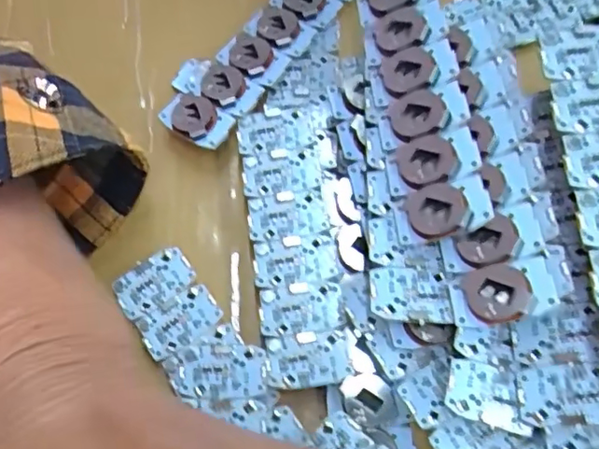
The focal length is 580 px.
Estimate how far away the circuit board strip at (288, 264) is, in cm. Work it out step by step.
Opposite edges: (284, 110), (307, 387)
Physical size ≈ 10.4 cm
Size in pixels = √((307 − 284)² + (387 − 110)²) = 278 px
Depth = focal length × physical size / size in pixels = 580 × 10.4 / 278 = 21.7 cm
